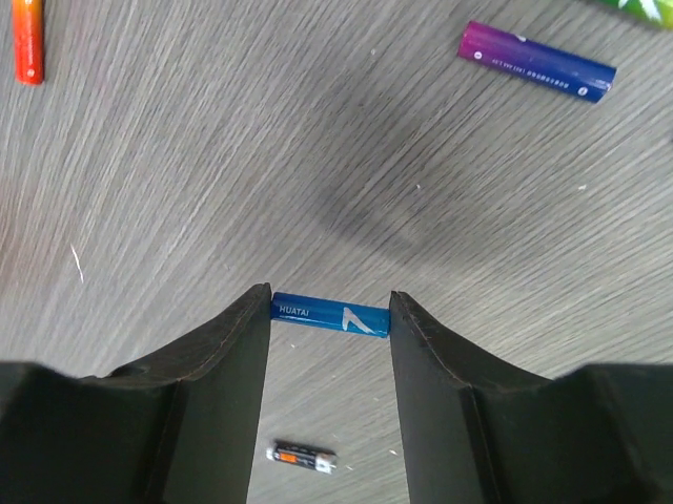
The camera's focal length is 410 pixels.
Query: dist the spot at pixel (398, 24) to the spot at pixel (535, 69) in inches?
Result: 2 inches
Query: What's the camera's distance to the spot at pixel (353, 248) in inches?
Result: 7 inches
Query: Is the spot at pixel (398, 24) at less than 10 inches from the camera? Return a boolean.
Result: True
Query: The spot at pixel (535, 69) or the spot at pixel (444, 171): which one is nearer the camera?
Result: The spot at pixel (535, 69)
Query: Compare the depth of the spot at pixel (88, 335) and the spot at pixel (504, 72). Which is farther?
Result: The spot at pixel (88, 335)
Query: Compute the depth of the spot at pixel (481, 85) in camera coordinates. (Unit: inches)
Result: 5 inches
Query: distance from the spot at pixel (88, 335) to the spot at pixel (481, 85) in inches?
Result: 11 inches
